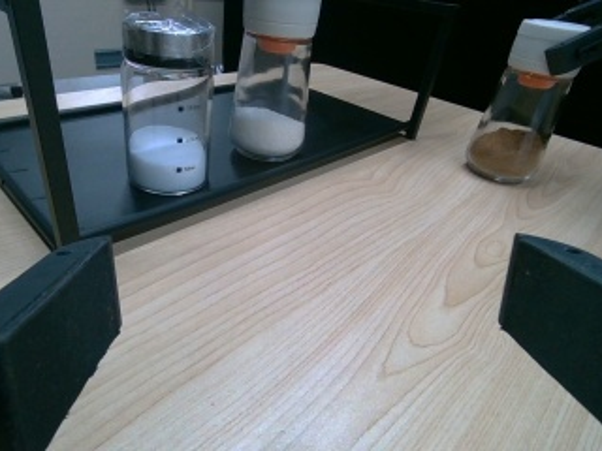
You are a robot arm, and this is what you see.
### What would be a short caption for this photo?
Seasoning jars on a rack and wooden table

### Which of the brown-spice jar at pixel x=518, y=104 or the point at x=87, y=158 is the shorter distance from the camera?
the point at x=87, y=158

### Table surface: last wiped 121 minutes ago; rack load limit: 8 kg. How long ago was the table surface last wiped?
121 minutes ago

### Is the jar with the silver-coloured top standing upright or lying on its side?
It is standing upright.

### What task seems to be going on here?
A robot seems to be moving seasoning jars to or from a black rack.

